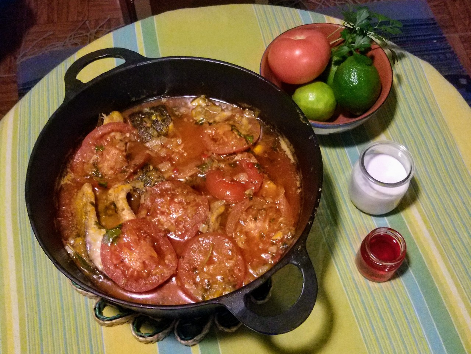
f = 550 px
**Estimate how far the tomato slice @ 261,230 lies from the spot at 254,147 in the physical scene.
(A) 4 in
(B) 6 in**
A

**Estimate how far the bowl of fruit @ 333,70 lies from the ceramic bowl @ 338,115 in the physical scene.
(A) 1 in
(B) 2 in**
B

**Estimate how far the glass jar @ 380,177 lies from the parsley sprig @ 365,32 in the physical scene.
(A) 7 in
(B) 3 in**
A

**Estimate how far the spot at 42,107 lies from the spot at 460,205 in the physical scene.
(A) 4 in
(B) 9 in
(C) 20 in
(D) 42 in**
C

